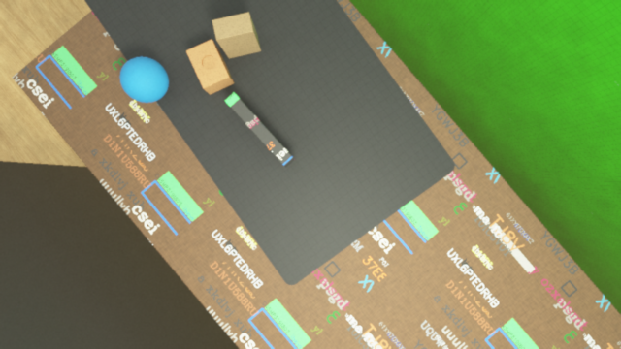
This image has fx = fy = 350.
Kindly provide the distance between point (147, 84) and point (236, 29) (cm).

about 17 centimetres

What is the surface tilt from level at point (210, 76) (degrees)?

about 0 degrees

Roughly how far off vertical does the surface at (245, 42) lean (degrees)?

about 0 degrees

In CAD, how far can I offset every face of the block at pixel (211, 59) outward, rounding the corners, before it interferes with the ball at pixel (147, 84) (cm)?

about 5 centimetres

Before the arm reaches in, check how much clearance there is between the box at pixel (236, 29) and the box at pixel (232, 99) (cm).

about 8 centimetres

